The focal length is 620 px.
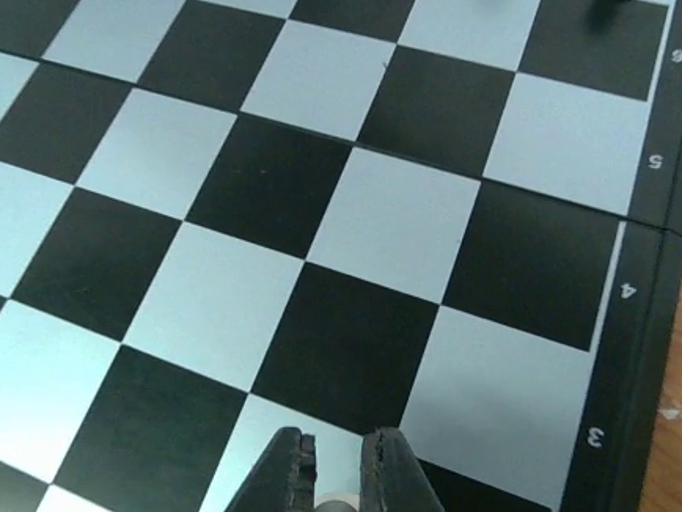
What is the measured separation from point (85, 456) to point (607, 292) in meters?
0.114

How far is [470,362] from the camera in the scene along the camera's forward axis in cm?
12.7

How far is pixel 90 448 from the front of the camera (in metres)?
0.127

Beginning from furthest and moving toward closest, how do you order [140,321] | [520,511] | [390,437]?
1. [140,321]
2. [520,511]
3. [390,437]

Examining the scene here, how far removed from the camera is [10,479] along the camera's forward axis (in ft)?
0.413

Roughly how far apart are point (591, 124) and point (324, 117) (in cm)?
6.4

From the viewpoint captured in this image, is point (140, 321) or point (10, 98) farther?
point (10, 98)

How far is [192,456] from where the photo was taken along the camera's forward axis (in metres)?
0.125

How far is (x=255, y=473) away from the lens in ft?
0.246

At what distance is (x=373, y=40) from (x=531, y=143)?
50 mm

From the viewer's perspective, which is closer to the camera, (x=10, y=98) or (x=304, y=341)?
(x=304, y=341)

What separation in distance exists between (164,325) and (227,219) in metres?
0.029

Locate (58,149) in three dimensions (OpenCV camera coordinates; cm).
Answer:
(-7.3, -2.7, 15.7)

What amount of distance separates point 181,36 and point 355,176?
0.220 ft

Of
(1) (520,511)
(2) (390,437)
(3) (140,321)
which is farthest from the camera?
(3) (140,321)

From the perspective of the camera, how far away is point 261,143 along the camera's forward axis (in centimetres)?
15.2

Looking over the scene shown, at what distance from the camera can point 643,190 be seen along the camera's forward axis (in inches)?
5.44

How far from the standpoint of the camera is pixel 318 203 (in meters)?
0.144

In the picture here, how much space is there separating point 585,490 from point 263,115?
0.110 m

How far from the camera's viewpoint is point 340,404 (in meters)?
0.126

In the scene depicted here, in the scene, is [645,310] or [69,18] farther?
[69,18]

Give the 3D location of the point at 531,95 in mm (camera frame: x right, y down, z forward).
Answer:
(47, -39, 150)

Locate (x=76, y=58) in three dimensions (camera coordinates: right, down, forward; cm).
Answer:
(-7.4, -5.5, 16.9)
